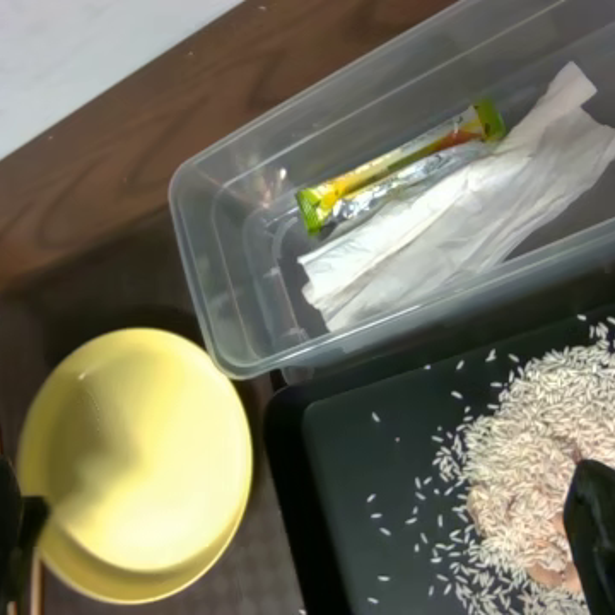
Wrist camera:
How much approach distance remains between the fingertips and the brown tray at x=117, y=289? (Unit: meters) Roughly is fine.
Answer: 0.35
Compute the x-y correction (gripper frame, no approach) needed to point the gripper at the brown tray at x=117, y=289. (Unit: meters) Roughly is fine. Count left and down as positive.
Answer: +0.14, +0.11
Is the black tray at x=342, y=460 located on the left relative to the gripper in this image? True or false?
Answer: false
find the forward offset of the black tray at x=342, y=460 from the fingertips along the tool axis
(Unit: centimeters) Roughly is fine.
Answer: 21
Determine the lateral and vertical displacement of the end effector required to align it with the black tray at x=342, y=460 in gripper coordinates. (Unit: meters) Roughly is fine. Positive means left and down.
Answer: -0.04, +0.17
